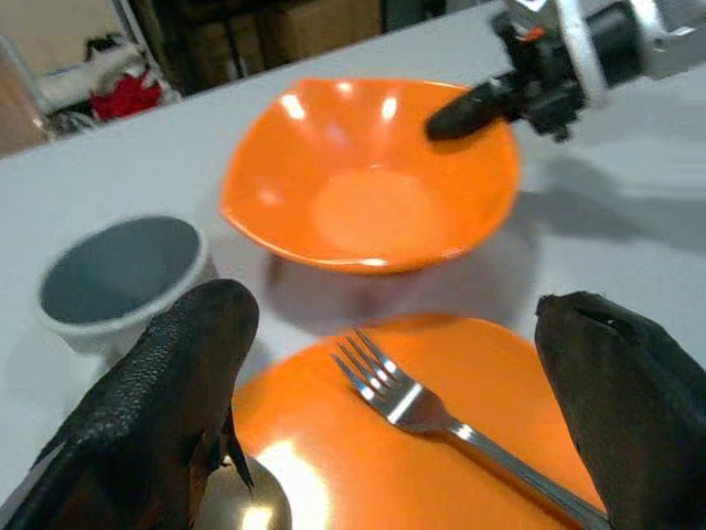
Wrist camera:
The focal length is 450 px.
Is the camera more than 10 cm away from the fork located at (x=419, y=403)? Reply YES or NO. YES
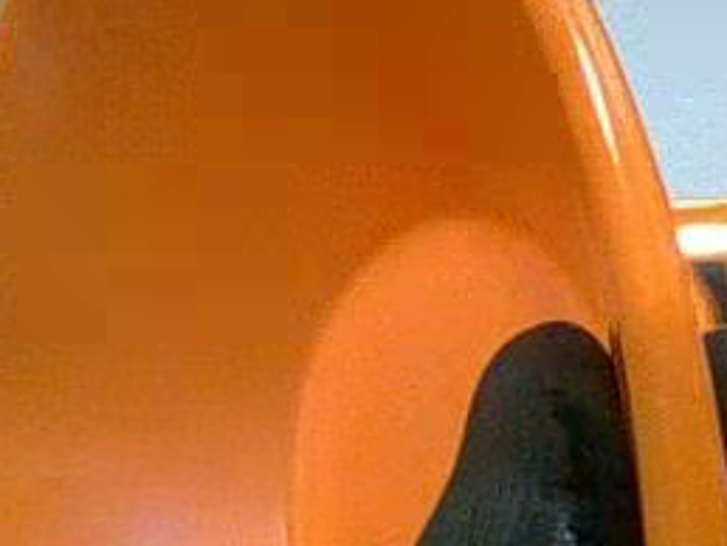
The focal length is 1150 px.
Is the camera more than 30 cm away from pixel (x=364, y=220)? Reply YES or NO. NO
